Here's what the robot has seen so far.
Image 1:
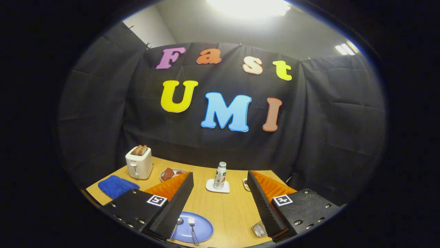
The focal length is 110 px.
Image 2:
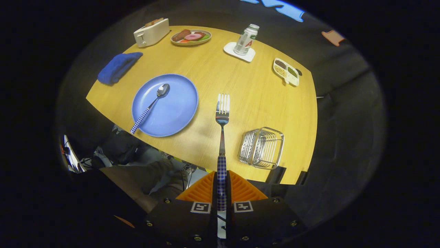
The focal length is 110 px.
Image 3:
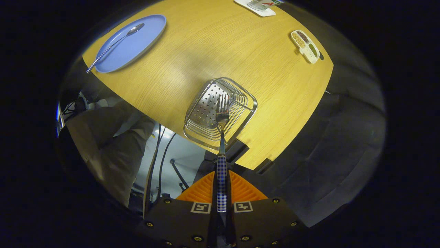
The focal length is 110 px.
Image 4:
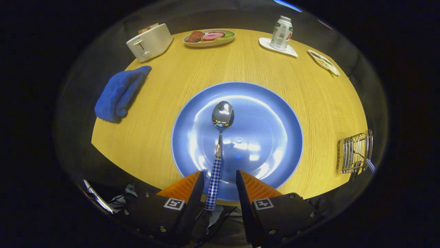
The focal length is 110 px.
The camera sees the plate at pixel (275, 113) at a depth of 0.18 m.
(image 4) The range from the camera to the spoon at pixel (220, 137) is 0.18 m.
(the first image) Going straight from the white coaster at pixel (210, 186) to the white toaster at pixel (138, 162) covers 0.42 m.
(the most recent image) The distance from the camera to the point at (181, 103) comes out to 0.22 m.
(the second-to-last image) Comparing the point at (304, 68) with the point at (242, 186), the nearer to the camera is the point at (242, 186).
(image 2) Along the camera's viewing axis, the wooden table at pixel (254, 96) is 0.36 m out.
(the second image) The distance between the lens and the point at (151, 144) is 0.29 m.
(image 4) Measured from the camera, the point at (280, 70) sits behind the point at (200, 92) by 0.05 m.
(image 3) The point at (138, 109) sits 0.20 m from the camera.
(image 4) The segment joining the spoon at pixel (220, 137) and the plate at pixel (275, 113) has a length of 0.11 m.
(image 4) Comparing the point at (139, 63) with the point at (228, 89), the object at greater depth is the point at (139, 63).
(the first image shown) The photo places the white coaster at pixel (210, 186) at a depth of 0.56 m.
